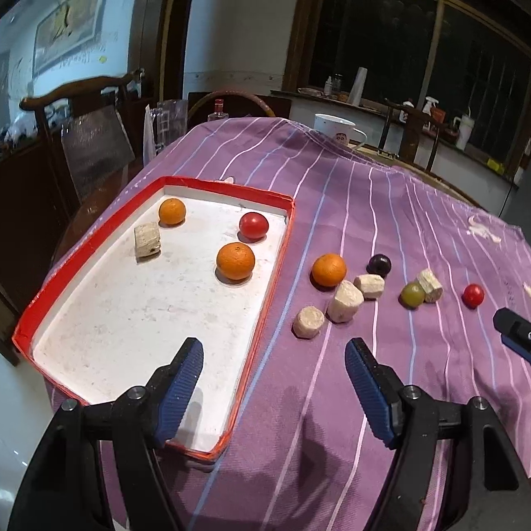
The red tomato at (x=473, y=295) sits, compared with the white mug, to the right in the photo.
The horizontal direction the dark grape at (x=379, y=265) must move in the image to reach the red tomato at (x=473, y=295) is right.
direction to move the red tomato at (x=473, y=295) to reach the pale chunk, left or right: left
